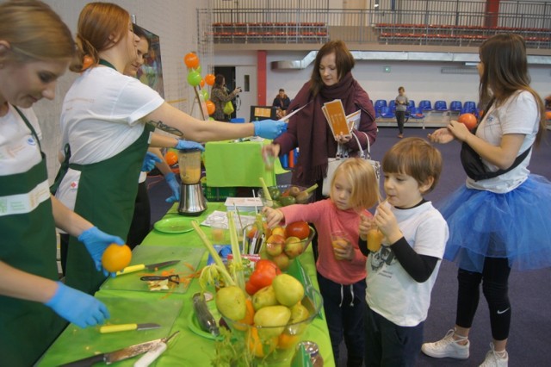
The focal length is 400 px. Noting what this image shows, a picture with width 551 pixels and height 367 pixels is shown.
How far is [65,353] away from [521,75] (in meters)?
2.06

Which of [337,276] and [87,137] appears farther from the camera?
[337,276]

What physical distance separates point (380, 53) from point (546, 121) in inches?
475

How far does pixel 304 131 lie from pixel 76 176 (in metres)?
1.28

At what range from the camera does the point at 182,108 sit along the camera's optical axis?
333 inches

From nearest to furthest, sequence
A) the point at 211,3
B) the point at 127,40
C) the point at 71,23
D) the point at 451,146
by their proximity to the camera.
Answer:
the point at 127,40 < the point at 71,23 < the point at 451,146 < the point at 211,3

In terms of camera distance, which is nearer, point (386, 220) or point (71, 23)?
point (386, 220)

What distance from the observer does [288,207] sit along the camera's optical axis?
5.66ft

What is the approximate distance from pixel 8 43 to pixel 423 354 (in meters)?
2.42

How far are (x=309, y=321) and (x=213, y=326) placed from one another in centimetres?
36

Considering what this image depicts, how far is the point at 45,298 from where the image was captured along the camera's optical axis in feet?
3.24

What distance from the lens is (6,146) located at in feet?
3.33

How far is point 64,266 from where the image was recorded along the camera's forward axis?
5.79ft

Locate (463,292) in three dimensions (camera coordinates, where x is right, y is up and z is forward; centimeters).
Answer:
(100, -58, 215)

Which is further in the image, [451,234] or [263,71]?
[263,71]

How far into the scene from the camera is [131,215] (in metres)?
1.67

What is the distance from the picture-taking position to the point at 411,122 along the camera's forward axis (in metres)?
14.2

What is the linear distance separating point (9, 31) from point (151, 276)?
88cm

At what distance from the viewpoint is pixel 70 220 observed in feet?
4.35

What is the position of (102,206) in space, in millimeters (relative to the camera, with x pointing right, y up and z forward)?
(-644, -85, 1509)

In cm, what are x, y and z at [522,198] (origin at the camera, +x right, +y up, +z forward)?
(120, -7, 196)

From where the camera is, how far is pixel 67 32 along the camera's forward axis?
1.01 metres

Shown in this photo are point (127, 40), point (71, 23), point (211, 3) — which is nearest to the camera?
point (127, 40)
